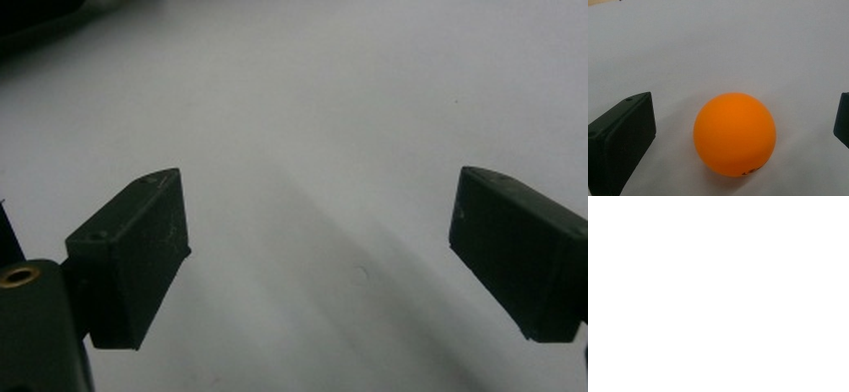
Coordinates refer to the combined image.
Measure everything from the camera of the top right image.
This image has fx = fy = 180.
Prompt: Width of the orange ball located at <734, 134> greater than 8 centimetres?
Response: no

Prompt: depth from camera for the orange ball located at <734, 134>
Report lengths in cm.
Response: About 7.7 centimetres from the camera.

